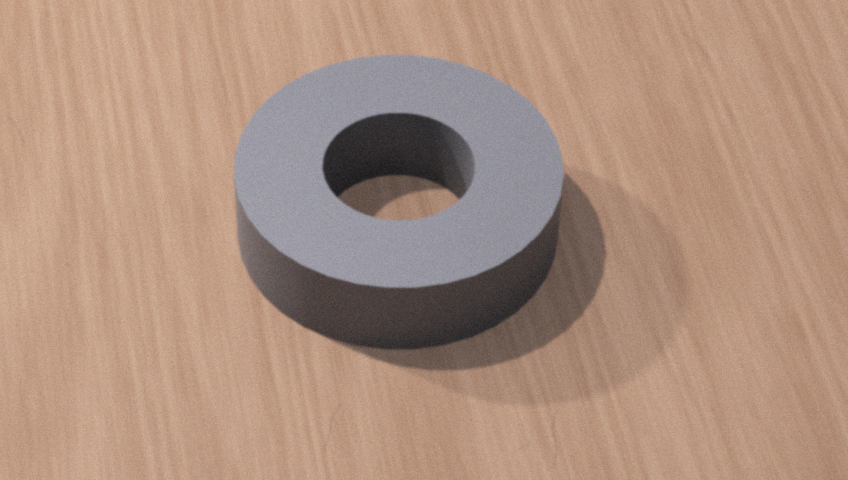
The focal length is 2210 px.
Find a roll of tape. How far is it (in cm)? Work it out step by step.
Position in the image: (398, 261)
Edge pixels: (235, 202), (560, 202)
Span in pixels = 560 - 235 = 325 px
Physical span: about 6.7 cm
Depth = focal length * physical span / span in pixels = 2210 * 6.7 / 325 = 45.6 cm
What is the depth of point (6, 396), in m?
0.443
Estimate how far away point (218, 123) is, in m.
0.498
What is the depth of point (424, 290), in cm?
44.1
